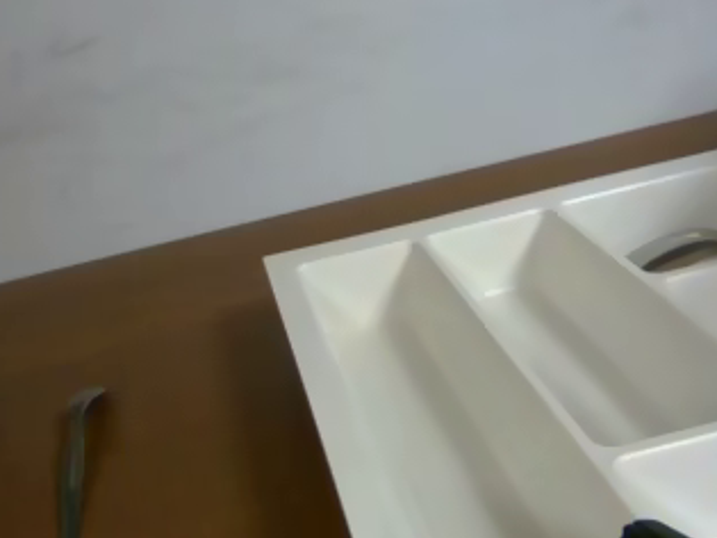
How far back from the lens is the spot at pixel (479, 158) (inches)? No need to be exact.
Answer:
26 in
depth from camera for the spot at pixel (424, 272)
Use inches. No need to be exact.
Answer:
17 in
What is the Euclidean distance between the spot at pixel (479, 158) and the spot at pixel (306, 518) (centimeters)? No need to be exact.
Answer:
42 cm
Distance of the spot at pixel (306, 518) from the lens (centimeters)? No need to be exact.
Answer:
33 cm
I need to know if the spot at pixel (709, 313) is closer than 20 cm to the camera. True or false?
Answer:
False
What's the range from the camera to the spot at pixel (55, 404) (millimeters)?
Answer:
421 mm
